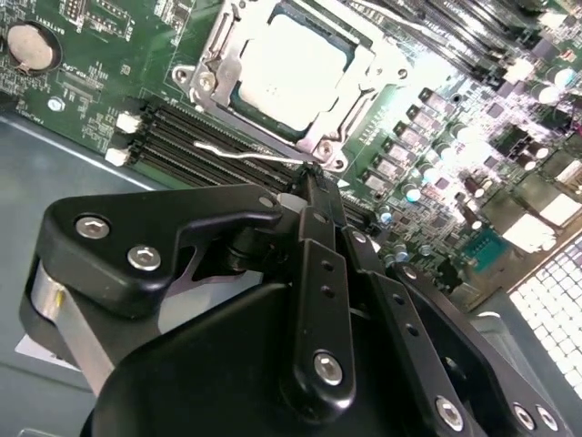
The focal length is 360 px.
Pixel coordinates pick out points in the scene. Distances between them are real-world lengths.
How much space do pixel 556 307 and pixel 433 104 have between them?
0.393 ft

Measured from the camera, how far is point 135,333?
69 millimetres

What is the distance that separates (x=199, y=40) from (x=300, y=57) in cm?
5.0

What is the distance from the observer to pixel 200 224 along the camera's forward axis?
0.300 feet

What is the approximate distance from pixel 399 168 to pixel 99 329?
0.579 ft

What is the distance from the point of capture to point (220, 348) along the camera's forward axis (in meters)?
0.067

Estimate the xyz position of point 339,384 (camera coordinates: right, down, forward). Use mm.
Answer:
(9, 29, 62)

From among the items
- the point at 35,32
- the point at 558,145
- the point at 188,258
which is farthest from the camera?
the point at 558,145

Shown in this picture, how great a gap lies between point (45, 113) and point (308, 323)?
19.8 cm

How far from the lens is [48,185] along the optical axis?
0.173 meters

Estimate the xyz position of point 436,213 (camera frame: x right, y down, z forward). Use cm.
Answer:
(9.0, -0.1, 22.2)

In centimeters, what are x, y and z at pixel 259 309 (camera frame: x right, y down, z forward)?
(-0.7, 2.1, 7.9)

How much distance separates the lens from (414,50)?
0.174 m

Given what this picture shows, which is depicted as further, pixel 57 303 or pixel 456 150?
pixel 456 150

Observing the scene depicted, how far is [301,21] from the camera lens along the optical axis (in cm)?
16.4

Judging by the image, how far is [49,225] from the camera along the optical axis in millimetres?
69

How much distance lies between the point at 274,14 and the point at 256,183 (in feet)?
0.288

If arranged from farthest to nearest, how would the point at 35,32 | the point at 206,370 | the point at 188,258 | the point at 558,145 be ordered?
the point at 558,145 > the point at 35,32 > the point at 188,258 > the point at 206,370

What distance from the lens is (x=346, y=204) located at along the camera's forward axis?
0.215 m

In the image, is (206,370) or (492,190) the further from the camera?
(492,190)

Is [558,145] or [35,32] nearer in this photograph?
[35,32]

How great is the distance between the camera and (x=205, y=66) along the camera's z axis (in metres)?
0.174

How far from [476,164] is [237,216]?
0.162 metres
